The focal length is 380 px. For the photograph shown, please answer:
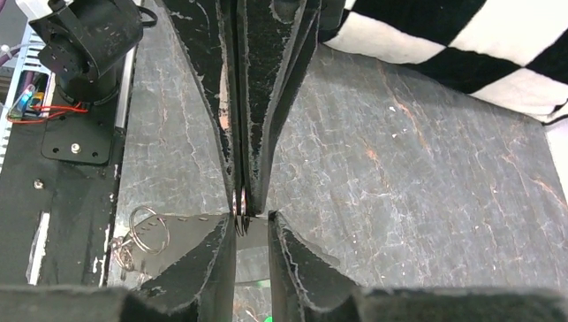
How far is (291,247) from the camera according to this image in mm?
103

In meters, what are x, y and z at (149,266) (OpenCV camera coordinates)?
(-0.143, 0.112, 0.390)

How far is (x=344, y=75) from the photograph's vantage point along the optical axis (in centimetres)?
59.8

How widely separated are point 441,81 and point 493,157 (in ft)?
0.486

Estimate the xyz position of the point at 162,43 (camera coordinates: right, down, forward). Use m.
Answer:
(-0.163, -0.156, 0.506)

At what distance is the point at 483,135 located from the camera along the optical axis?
2.153 ft

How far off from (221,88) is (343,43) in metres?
0.446

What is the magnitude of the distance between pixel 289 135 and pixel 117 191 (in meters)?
0.230

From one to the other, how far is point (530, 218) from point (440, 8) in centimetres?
36.4

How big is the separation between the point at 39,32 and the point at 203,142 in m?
0.206

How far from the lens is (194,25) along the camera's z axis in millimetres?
109

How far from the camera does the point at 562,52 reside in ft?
1.887

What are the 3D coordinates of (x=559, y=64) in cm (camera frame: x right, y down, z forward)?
(40.2, -14.1, 59.4)

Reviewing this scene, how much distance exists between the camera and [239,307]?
0.408 meters

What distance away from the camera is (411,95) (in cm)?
63.2

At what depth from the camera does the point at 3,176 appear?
0.369 m

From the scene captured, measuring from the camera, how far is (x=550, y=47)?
562 millimetres

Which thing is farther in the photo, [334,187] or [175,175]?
[334,187]

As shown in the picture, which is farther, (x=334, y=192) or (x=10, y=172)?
(x=334, y=192)

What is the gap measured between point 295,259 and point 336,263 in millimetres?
393

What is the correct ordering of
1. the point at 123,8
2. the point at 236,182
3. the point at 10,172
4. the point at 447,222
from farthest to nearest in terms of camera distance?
the point at 447,222 → the point at 10,172 → the point at 123,8 → the point at 236,182

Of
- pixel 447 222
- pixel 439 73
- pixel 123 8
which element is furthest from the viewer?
pixel 439 73
